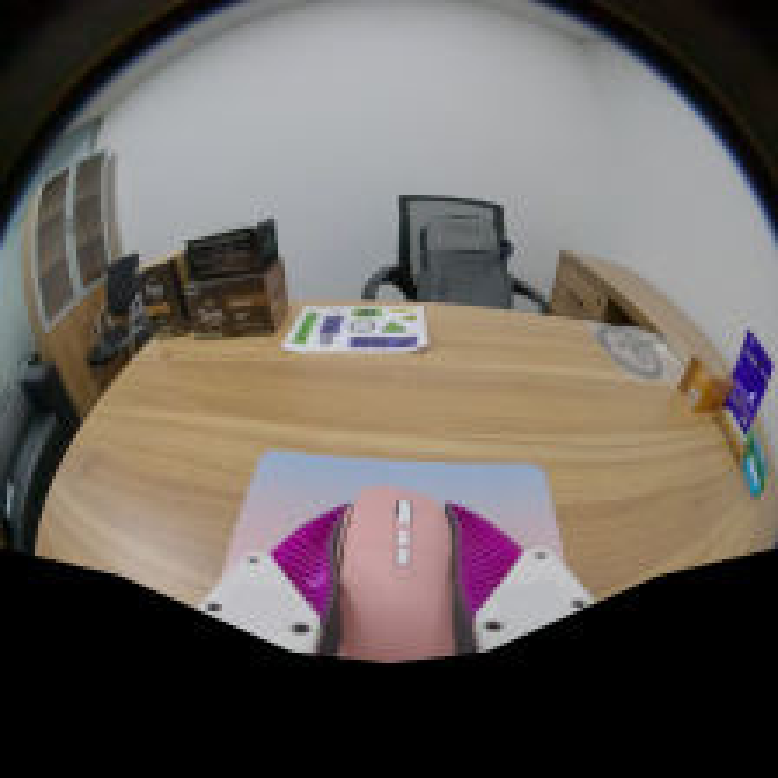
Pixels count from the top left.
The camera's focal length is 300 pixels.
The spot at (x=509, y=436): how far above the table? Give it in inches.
About 0.0 inches.
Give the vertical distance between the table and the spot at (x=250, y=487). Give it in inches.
About 0.0 inches.
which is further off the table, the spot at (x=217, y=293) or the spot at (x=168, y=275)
The spot at (x=168, y=275).
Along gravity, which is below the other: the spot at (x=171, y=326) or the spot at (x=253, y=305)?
The spot at (x=171, y=326).
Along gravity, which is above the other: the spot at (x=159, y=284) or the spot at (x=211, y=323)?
The spot at (x=159, y=284).
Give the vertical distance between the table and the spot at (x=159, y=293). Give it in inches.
About 3.7 inches.
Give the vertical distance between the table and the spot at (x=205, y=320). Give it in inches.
About 1.5 inches.
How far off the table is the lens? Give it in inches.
About 8.7 inches.
